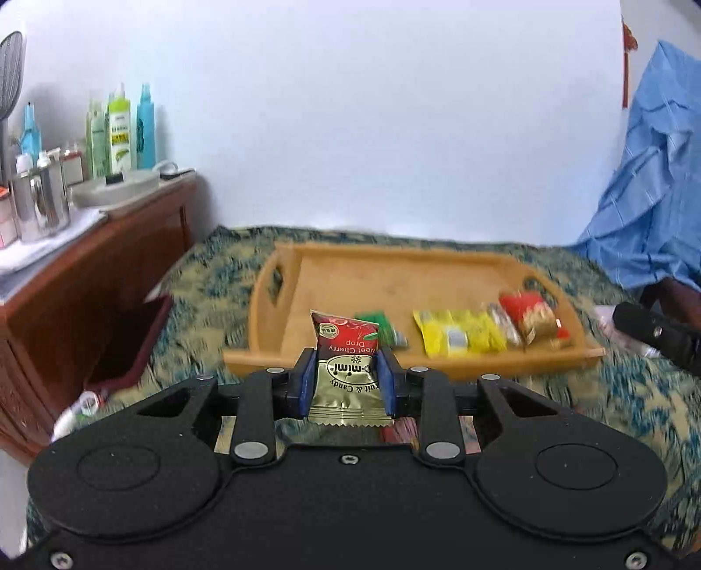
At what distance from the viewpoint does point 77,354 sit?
0.26 m

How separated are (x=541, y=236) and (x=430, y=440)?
2.660 feet

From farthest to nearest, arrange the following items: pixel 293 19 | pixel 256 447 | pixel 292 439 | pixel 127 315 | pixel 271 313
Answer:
1. pixel 293 19
2. pixel 127 315
3. pixel 271 313
4. pixel 292 439
5. pixel 256 447

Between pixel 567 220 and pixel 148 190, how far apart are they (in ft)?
3.00

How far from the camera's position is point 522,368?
266mm

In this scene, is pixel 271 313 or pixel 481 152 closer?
pixel 271 313

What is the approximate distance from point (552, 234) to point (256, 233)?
2.315 ft

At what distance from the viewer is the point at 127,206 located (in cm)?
37.3

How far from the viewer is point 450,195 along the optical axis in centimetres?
67.0

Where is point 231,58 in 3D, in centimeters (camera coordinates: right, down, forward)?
(-23.9, -44.2, 52.2)

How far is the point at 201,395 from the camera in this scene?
0.263ft

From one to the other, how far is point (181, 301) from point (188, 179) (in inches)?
11.90

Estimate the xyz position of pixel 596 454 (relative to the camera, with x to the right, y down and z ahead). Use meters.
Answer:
(0.052, 0.038, 0.046)

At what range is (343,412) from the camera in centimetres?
13.4

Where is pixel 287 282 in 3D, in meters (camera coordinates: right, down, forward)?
(-0.074, 0.007, 0.389)

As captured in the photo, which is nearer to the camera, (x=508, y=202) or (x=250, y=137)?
(x=250, y=137)

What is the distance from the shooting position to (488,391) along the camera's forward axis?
8.4 centimetres

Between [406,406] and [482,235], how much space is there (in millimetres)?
694

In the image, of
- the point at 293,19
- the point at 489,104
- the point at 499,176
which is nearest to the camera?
the point at 293,19

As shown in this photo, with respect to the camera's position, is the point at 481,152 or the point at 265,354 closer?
the point at 265,354

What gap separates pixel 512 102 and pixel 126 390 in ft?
2.67

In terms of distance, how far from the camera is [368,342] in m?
0.15

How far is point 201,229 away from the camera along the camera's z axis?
0.69 metres
